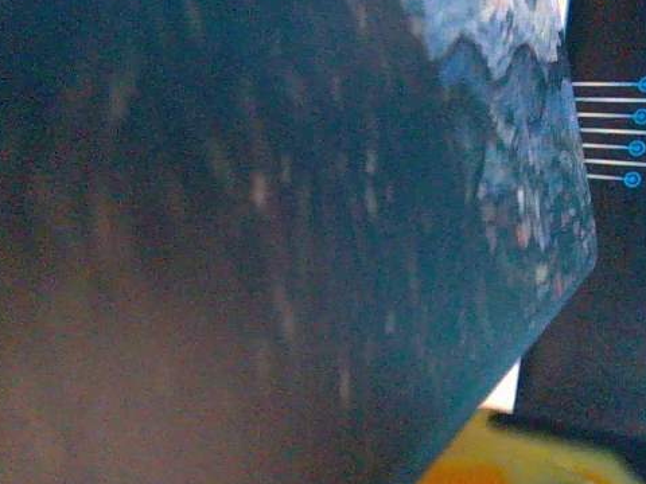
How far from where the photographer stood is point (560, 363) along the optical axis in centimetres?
64.6

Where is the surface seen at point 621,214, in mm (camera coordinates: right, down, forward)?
(357, -33, 601)

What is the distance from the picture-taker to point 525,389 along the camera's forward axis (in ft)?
2.198

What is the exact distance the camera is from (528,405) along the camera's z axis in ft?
2.196

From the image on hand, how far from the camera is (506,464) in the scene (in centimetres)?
6.6

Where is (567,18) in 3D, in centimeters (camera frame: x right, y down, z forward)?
(30.5, -28.0, 62.7)

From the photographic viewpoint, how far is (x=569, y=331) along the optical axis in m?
0.638

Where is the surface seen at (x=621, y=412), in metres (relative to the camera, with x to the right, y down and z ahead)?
(0.360, 0.206, 0.608)

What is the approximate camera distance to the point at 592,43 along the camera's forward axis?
2.010 ft

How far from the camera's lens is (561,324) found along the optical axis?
25.33 inches

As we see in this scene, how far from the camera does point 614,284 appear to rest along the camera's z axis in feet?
1.997

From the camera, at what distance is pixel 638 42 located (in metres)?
0.585
